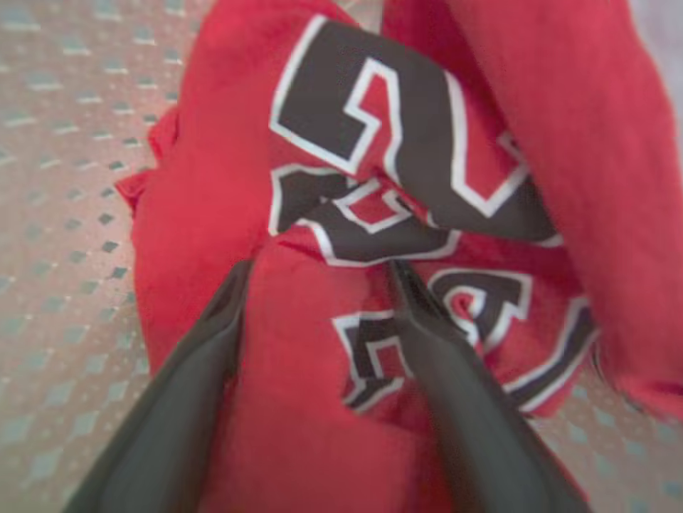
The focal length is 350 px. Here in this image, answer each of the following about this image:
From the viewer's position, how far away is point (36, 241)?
0.386ft

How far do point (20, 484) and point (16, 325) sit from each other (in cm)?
4.8

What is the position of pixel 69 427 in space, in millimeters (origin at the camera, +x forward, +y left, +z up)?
(112, 90, -57)

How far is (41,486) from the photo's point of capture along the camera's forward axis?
0.096 meters

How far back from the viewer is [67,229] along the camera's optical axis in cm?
13.0

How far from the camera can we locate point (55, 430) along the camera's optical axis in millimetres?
108

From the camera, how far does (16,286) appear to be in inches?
4.38

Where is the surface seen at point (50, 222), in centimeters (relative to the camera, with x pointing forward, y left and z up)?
(12.2, 10.6, 1.2)

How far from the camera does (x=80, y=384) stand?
123 millimetres

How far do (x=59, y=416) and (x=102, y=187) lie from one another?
0.282 feet

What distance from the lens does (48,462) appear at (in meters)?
0.101

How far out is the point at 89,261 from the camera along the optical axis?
0.138 metres

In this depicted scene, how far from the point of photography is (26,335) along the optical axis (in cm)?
11.2

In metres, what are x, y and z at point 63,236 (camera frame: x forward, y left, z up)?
(0.129, 0.106, 0.008)
